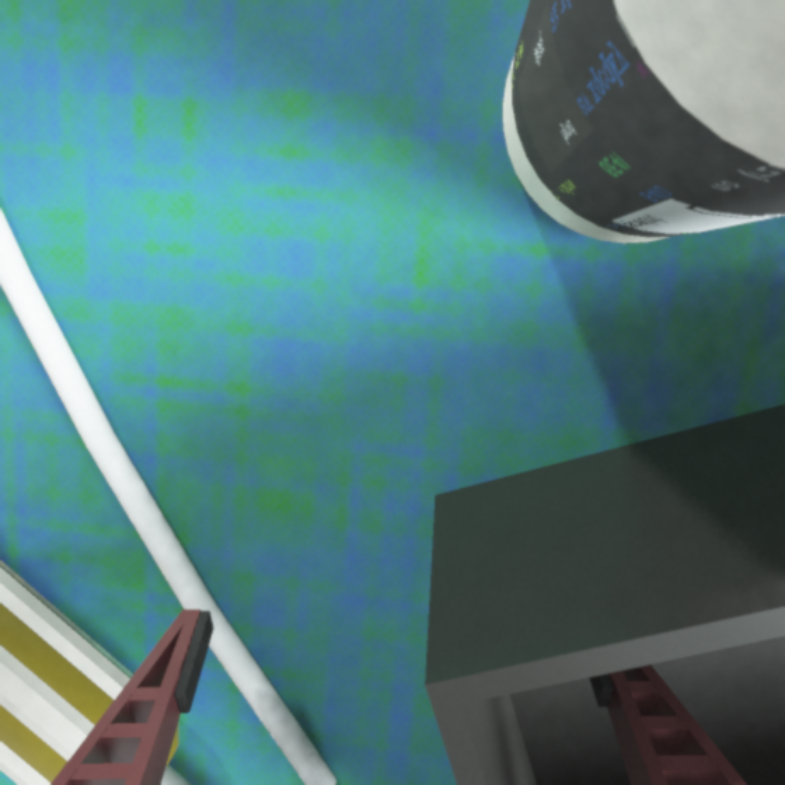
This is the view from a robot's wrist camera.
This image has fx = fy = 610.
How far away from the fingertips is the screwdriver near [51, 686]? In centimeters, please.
6.7 centimeters

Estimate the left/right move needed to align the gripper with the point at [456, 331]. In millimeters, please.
Right: 12 millimeters

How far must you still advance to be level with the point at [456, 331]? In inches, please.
1.2 inches

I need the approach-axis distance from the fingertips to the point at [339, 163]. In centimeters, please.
4.4 centimeters

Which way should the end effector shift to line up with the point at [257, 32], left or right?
Left

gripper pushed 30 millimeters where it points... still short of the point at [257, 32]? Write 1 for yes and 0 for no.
1

